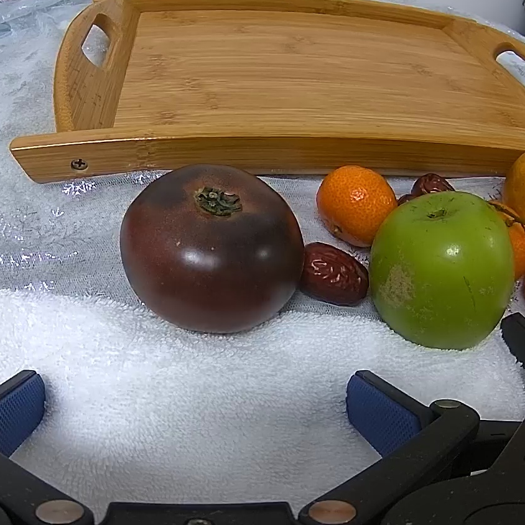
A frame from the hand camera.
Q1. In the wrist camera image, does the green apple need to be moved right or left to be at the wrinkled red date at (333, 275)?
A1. Left.

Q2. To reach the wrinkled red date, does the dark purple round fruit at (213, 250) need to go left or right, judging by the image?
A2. Right.

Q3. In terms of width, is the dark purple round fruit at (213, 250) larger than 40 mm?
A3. Yes.

